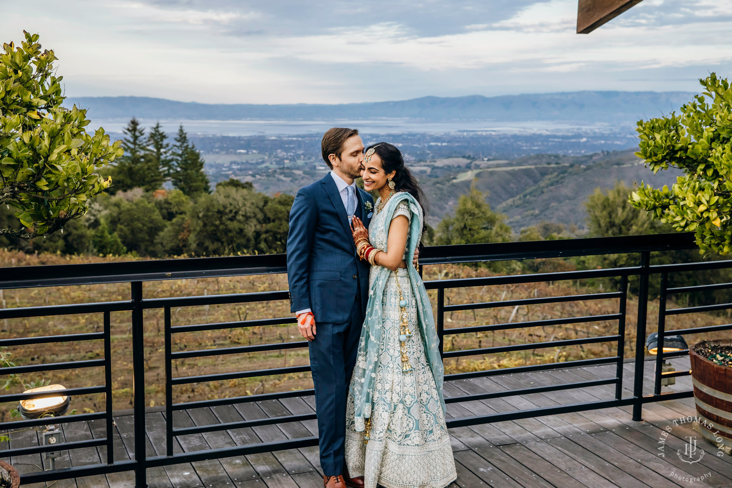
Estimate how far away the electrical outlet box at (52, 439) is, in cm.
243.1
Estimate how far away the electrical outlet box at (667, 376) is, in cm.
331.6
